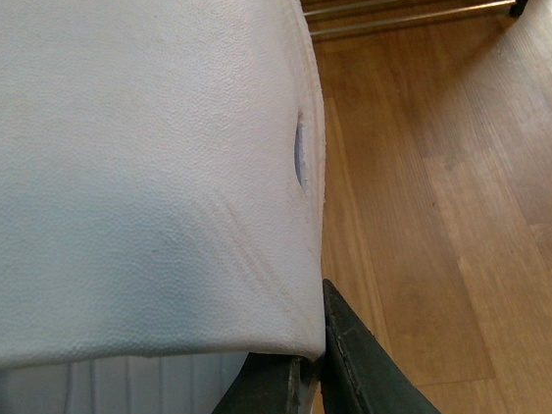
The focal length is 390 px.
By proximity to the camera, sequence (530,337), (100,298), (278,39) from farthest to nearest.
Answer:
(530,337) → (278,39) → (100,298)

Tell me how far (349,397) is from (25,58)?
0.258ft

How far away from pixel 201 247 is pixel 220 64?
1.34 inches

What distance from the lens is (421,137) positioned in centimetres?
58.8

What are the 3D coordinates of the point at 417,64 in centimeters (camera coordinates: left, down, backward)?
(-23.5, -23.8, -64.6)

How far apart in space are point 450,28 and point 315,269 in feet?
2.428

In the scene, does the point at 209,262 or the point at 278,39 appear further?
the point at 278,39

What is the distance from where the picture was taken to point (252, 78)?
74mm

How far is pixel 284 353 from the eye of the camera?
66 millimetres

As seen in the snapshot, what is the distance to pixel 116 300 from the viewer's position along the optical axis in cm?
5.8

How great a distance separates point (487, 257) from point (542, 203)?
0.375 ft

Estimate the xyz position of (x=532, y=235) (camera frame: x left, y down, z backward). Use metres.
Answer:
(-0.334, 0.038, -0.503)

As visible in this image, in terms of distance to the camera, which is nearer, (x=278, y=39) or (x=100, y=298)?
(x=100, y=298)

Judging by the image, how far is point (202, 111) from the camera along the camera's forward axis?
0.219 ft

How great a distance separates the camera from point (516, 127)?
577mm

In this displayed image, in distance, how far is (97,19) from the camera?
71 millimetres

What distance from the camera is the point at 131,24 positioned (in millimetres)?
71

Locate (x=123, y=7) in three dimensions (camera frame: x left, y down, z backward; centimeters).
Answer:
(2.9, -3.7, -7.2)

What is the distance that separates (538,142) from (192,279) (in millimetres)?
646

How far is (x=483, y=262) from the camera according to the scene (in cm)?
49.5

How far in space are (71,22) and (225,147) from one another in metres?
0.037

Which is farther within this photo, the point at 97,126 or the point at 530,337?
the point at 530,337

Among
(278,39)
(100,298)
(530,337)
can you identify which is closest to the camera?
(100,298)
